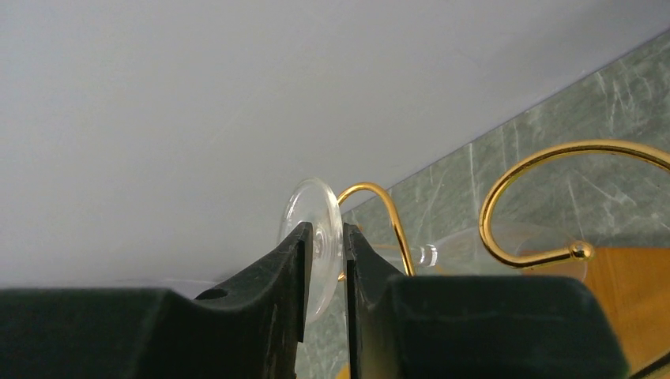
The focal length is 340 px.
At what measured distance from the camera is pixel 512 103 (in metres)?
0.42

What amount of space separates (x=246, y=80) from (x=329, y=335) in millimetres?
479

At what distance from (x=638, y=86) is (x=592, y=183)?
0.11 metres

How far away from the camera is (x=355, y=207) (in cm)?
62.7

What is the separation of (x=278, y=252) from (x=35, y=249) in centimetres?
68.4

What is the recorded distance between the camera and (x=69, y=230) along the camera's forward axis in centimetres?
52.6

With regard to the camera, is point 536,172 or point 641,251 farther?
point 536,172

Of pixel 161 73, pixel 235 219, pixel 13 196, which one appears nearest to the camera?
pixel 161 73

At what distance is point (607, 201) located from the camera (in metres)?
0.36

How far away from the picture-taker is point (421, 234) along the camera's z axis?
1.697ft

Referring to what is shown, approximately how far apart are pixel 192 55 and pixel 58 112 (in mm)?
147

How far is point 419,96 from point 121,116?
1.012 ft

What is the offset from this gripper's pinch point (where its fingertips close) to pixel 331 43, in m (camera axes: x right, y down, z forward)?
(-0.003, -0.144, 0.148)

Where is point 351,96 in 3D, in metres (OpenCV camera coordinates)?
(0.011, -0.097, 0.363)

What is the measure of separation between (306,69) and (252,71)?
0.05 m

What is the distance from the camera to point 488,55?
13.52 inches

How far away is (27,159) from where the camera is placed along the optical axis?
36.4 centimetres

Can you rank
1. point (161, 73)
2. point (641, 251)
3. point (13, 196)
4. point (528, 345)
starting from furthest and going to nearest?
point (13, 196)
point (641, 251)
point (161, 73)
point (528, 345)

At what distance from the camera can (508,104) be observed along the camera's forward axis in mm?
424

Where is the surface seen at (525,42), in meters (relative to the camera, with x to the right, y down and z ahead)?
(0.182, -0.144, 0.336)

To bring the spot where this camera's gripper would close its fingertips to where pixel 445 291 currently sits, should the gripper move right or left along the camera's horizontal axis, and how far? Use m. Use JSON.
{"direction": "right", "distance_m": 0.016}

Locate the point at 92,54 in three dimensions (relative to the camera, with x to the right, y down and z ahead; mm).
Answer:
(-196, -105, 266)

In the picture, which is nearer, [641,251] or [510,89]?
[641,251]

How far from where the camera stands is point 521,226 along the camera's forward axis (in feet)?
1.37

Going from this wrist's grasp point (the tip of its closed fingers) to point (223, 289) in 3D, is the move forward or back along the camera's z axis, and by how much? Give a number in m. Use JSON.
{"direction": "back", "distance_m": 0.073}

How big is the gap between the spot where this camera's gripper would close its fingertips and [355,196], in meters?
0.45

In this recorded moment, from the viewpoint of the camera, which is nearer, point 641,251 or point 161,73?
point 161,73
